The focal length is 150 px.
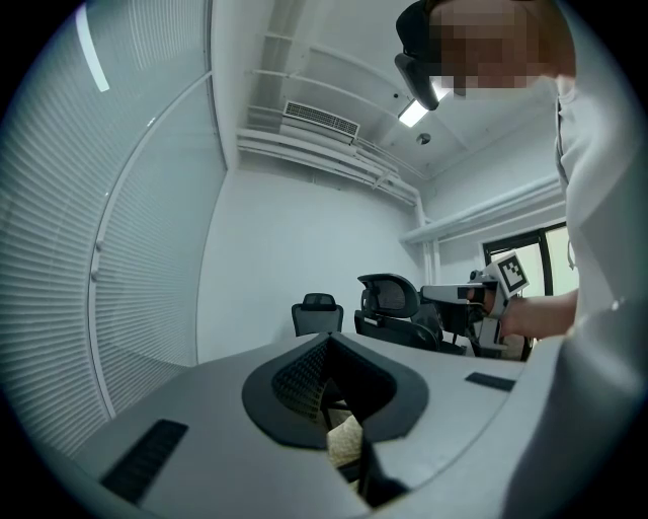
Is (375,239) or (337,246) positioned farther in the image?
(375,239)

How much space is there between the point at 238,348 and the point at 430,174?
3912 mm

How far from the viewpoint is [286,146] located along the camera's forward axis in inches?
65.27

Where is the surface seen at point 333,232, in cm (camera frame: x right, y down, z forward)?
(11.3, -36.2, 210.1)

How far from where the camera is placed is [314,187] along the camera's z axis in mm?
2156

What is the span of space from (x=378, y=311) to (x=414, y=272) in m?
2.38

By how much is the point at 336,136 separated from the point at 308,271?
1.72 m

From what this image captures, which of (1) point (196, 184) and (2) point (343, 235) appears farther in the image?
(2) point (343, 235)

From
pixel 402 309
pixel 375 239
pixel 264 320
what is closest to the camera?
pixel 402 309

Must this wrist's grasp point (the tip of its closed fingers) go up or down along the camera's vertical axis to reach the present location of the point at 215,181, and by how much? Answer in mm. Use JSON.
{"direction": "up", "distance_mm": 825}

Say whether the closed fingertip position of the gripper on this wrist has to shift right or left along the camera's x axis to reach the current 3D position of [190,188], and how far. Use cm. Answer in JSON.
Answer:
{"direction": "left", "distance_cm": 100.2}

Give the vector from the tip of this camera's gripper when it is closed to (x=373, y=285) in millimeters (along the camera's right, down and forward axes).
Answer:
(193, 59, 517)

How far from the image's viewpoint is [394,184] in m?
2.29

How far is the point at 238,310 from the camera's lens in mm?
1454

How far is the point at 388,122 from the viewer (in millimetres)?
1634

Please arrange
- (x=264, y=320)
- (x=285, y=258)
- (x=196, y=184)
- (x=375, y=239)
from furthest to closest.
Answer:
(x=375, y=239) > (x=285, y=258) > (x=264, y=320) > (x=196, y=184)

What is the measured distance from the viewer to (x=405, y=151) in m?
2.11

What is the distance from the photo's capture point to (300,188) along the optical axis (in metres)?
2.06

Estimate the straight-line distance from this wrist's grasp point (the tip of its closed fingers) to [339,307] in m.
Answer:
1.50

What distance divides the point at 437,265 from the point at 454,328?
245.1 cm

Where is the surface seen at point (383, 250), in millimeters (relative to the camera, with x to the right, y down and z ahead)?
(920, -125, 2354)

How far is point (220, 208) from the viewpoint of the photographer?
145.9cm

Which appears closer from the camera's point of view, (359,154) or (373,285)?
(373,285)

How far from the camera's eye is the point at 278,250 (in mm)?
1771

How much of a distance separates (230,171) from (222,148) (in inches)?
16.29

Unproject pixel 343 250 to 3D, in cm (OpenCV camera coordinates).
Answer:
(25.3, -10.8, 210.3)

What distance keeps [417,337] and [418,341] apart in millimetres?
15
